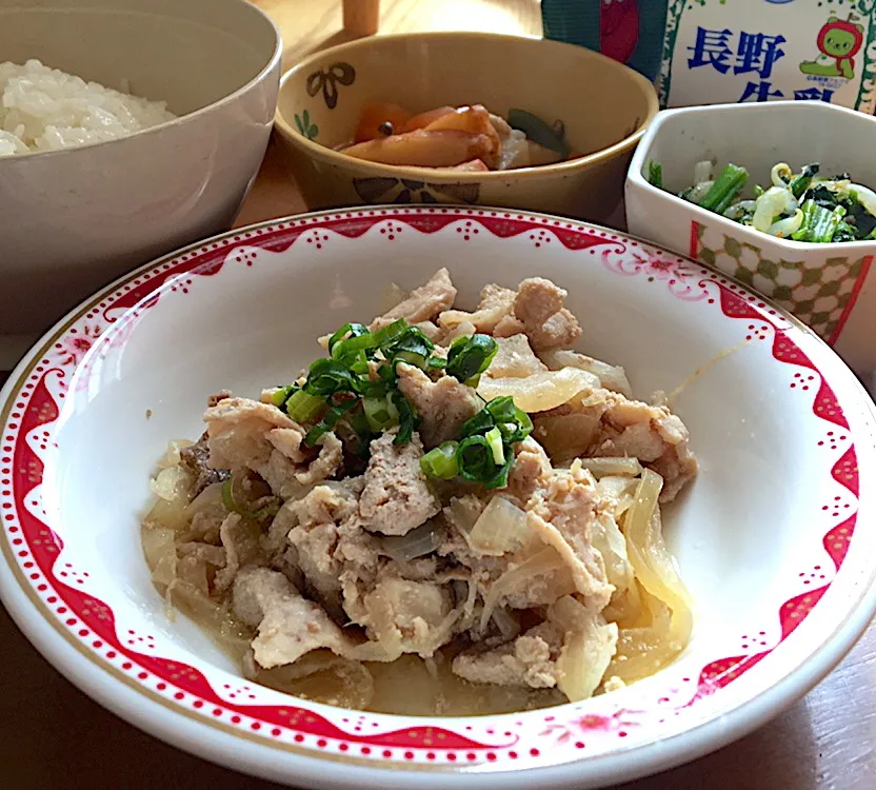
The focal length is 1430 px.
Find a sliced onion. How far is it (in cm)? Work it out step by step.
Location: (654, 587)
Opposite edges: (648, 469), (656, 667)
Span in the image = sqrt((656 - 648)**2 + (667 - 469)**2) = 198 px
Physical span ~ 4.8 cm
Depth = focal length * physical span / span in the image = 1430 * 4.8 / 198 = 34.7 cm
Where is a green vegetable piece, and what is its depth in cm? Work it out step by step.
Location: (538, 131)
Opposite edges: (509, 111), (568, 151)
Span in the image = sqrt((568 - 509)**2 + (151 - 111)**2) = 71 px
Physical span ~ 2.6 cm
Depth = focal length * physical span / span in the image = 1430 * 2.6 / 71 = 52.4 cm
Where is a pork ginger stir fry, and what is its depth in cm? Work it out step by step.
Location: (433, 514)
Opposite edges: (142, 531), (673, 497)
Span in the image = sqrt((673 - 142)**2 + (531 - 497)**2) = 532 px
Physical span ~ 12.9 cm
Depth = focal length * physical span / span in the image = 1430 * 12.9 / 532 = 34.7 cm
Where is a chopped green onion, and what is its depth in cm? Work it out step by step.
Location: (240, 508)
Opposite edges: (222, 494), (276, 514)
Span in the image = sqrt((276 - 222)**2 + (514 - 494)**2) = 58 px
Physical span ~ 1.5 cm
Depth = focal length * physical span / span in the image = 1430 * 1.5 / 58 = 37.0 cm
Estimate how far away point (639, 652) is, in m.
0.337
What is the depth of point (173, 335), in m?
0.403
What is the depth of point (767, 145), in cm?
46.5
